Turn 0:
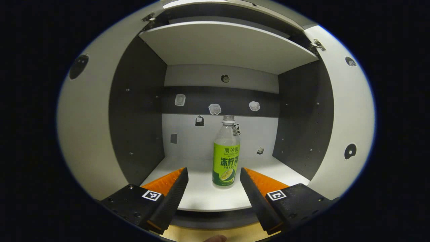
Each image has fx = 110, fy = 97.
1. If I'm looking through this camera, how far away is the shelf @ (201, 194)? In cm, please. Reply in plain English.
20.7 cm.
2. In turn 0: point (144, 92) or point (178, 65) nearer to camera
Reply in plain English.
Point (144, 92) is nearer the lens.
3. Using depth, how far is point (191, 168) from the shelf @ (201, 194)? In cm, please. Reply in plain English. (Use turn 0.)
About 14.4 cm apart.
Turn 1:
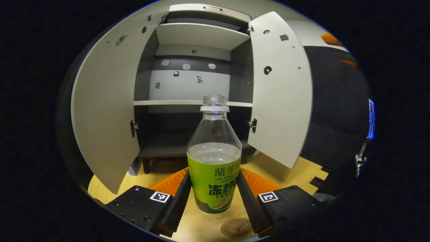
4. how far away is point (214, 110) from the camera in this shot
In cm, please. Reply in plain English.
That's 10.1 cm.
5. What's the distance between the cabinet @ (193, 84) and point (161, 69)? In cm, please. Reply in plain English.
Roughly 22.5 cm.
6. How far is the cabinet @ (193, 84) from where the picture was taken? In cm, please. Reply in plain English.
I'd estimate 57.9 cm.
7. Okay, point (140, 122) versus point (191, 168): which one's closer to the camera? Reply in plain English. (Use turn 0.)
Going with point (140, 122).
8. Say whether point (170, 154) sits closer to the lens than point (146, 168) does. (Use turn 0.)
no
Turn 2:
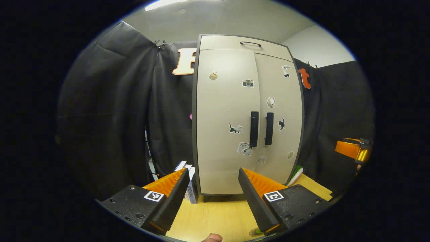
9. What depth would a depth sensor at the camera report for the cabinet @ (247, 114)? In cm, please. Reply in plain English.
Close to 38.6 cm.
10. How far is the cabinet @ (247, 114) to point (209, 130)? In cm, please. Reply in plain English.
Estimated: 15.5 cm.
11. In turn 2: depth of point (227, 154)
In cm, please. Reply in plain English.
Estimated at 39.7 cm.
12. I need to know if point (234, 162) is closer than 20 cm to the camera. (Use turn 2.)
no
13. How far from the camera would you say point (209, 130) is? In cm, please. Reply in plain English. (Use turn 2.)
I'd say 39.2 cm.
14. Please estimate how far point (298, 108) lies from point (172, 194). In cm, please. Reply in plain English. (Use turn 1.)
They're about 32.6 cm apart.
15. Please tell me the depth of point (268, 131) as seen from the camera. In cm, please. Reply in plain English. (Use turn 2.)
Roughly 38.6 cm.
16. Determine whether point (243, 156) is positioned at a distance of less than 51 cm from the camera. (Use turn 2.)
yes
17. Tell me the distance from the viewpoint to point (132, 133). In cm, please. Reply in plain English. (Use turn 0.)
The depth is 19.6 cm.
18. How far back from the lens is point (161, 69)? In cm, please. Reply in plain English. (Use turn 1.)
It's about 49.0 cm away.
